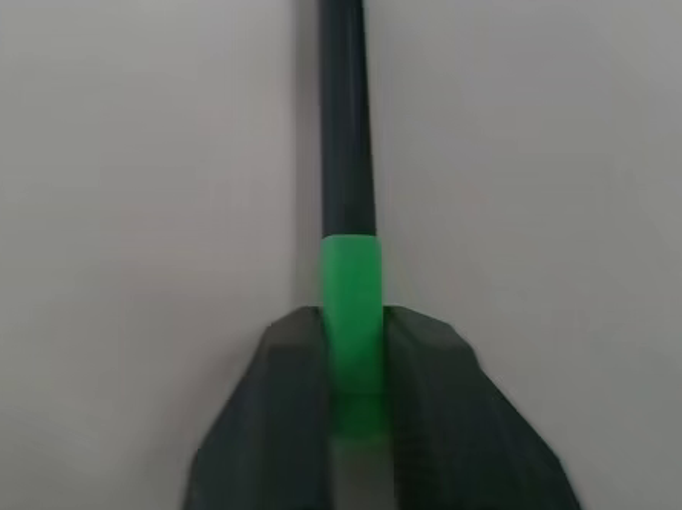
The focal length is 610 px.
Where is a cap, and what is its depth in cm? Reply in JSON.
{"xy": [350, 311], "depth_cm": 8.9}
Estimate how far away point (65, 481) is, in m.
0.090
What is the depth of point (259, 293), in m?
0.101
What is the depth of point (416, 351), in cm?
7.6
